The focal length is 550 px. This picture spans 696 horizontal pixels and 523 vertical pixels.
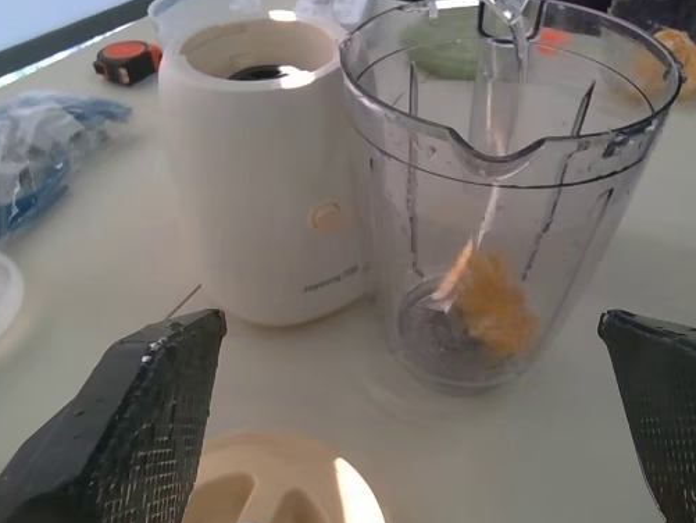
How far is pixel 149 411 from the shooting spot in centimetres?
6.7

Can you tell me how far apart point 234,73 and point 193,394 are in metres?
0.27

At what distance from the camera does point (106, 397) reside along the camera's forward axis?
0.07 metres

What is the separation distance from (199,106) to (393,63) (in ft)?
0.31

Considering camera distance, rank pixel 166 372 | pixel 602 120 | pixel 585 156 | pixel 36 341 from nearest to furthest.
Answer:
1. pixel 166 372
2. pixel 585 156
3. pixel 602 120
4. pixel 36 341

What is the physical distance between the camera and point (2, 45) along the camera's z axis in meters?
0.74

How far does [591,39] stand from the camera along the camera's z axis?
24.1 cm

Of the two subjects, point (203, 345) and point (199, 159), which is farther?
point (199, 159)

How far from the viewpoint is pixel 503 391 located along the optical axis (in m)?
0.31

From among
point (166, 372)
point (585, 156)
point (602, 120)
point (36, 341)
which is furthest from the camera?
point (36, 341)

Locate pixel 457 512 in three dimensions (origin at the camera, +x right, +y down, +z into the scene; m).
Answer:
(0.053, 0.123, 0.262)

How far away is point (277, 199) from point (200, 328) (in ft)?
0.66

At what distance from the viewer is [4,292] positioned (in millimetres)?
369

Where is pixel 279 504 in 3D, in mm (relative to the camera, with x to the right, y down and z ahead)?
(-31, 109, 244)

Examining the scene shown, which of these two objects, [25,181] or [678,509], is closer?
[678,509]

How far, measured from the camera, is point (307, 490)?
9.78 inches

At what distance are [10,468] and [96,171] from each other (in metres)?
0.47

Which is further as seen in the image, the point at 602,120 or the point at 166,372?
the point at 602,120

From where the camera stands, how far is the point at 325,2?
69.4cm

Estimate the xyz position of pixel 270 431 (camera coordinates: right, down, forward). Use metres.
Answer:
(-0.041, 0.089, 0.284)

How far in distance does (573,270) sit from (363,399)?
5.40 inches

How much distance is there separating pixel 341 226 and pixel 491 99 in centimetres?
10.3

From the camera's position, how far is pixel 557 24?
9.78 inches
